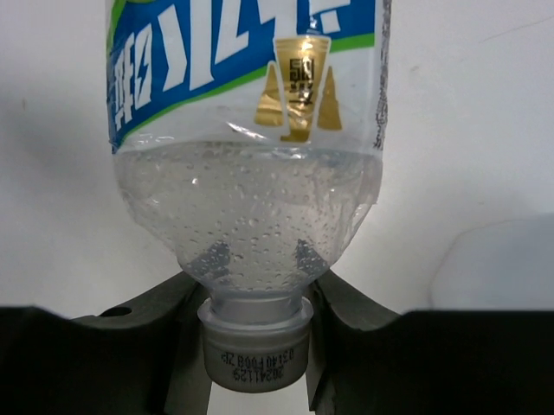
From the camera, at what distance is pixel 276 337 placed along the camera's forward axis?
3.61 inches

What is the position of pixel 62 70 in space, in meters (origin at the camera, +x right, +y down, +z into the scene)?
(-0.220, -0.146, 0.344)

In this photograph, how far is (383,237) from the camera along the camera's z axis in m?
0.337

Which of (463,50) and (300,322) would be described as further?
(463,50)

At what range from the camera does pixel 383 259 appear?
1.104 ft

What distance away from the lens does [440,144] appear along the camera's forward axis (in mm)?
336

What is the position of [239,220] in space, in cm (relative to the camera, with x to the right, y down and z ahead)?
(-1.0, 0.2, 9.1)

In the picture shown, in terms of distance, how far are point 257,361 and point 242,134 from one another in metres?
0.061

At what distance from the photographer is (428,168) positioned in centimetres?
33.6

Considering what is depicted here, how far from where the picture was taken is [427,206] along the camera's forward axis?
336 millimetres

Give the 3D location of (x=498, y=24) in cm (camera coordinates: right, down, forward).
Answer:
(22.1, -18.8, 33.5)

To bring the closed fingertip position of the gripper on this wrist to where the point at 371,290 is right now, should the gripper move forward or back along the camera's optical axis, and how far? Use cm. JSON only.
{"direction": "forward", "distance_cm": 18.7}

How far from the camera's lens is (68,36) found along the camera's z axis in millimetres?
344

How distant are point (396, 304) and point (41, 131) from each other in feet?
1.316

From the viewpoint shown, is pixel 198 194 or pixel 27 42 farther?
pixel 27 42

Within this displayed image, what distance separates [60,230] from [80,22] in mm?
214

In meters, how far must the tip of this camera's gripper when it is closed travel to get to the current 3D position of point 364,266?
0.213

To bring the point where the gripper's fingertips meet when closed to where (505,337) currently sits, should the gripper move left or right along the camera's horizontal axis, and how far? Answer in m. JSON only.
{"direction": "right", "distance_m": 0.028}

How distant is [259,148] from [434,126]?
0.301 m

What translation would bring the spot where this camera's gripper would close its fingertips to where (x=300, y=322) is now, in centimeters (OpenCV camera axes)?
(1.3, 1.5, -5.1)

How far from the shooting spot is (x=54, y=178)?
0.344 m

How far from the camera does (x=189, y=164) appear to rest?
90 mm

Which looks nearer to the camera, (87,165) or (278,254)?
(278,254)

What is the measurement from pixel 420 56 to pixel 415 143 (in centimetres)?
8.8
